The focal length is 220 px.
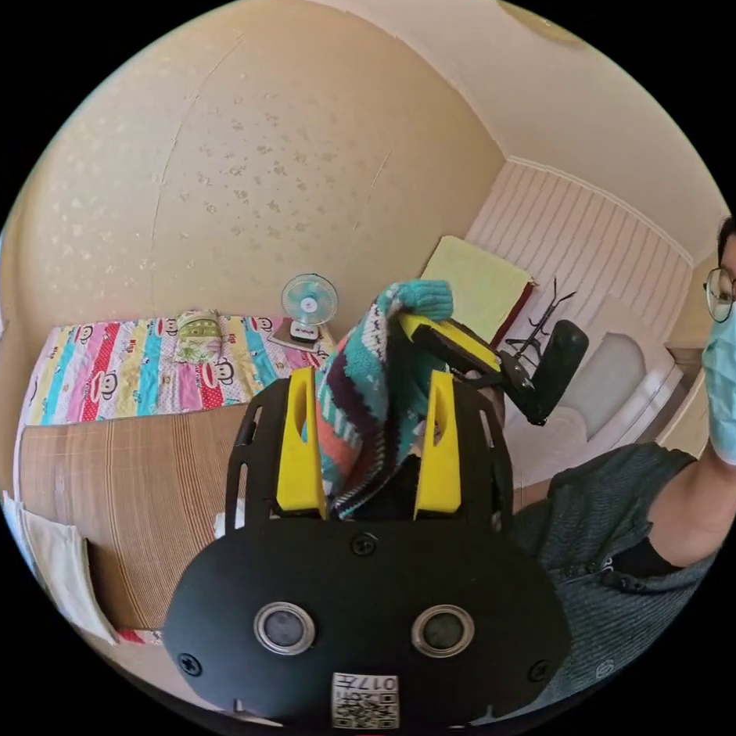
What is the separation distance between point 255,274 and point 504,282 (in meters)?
1.949

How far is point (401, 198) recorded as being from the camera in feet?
4.728

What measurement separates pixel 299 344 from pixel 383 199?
1255mm

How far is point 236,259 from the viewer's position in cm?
114.8

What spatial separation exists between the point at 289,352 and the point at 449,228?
1.953 meters

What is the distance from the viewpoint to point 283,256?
1316 mm

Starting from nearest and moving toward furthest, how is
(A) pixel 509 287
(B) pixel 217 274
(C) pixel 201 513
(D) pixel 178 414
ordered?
(C) pixel 201 513
(D) pixel 178 414
(B) pixel 217 274
(A) pixel 509 287

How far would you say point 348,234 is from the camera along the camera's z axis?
1.462m

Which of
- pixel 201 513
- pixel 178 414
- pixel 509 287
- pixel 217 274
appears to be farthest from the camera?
pixel 509 287

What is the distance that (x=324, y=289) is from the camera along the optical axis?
4.293ft

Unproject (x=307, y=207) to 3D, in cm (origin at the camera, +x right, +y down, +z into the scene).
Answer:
(-39.2, -102.7, 117.0)

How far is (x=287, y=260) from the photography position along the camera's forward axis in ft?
4.428

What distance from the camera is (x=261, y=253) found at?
1.218 meters

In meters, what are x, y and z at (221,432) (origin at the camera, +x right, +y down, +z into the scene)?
(-0.608, 0.261, 0.775)

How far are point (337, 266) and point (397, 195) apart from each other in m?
0.754

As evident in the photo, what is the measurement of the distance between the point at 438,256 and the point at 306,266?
1335mm

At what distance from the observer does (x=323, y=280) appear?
50.21 inches

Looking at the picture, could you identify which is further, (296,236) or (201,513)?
(296,236)

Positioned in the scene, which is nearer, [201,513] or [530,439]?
[201,513]

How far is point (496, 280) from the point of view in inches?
64.67

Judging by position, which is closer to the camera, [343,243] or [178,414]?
[178,414]

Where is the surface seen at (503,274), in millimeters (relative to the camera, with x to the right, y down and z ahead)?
(1166, -821, 1595)

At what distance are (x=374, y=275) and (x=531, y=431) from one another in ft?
7.014
